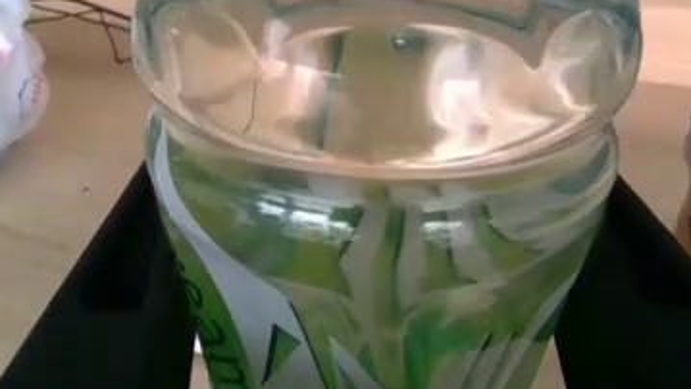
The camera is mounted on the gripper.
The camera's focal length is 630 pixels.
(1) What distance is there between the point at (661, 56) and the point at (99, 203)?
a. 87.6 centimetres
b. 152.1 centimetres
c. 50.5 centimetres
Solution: c
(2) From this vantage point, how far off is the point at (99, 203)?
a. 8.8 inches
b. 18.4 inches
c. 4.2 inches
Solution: b
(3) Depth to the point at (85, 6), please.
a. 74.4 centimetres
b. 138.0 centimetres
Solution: a
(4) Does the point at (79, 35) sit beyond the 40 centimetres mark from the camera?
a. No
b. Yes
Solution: b
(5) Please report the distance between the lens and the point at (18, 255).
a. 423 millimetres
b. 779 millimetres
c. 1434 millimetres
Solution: a
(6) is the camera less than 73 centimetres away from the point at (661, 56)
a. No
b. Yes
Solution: b
